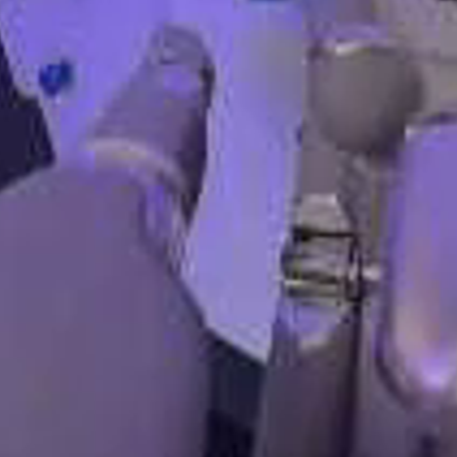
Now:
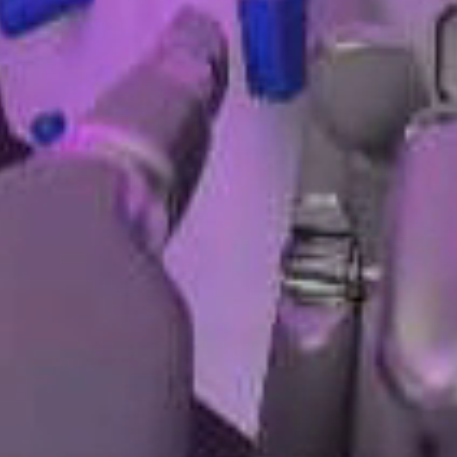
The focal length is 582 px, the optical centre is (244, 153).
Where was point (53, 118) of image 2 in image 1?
[61, 67]
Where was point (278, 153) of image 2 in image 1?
[279, 63]
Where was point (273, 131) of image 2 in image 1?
[274, 42]
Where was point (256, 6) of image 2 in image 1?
out of view
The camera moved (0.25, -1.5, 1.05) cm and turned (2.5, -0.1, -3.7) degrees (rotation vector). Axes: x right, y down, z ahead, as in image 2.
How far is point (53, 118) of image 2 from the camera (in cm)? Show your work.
Same point in image 1: (61, 67)
Lens distortion: too large to triangulate
Estimated depth: about 25.9 cm
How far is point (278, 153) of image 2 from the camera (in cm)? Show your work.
Same point in image 1: (279, 63)
Lens distortion: too large to triangulate
Estimated depth: about 18.8 cm
